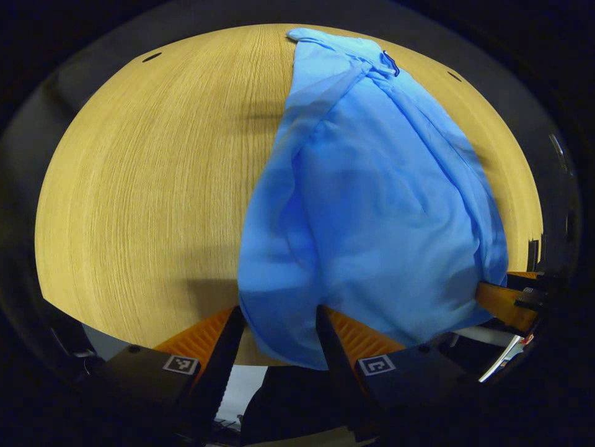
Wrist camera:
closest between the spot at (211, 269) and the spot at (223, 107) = the spot at (211, 269)
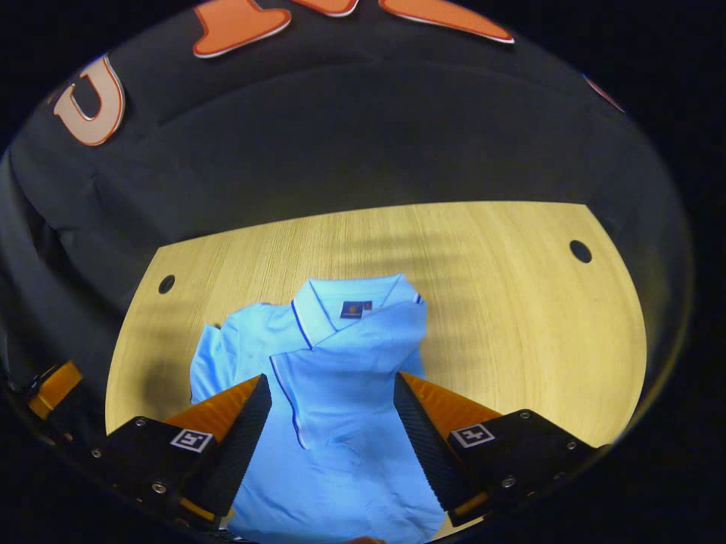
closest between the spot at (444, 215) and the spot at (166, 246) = the spot at (444, 215)
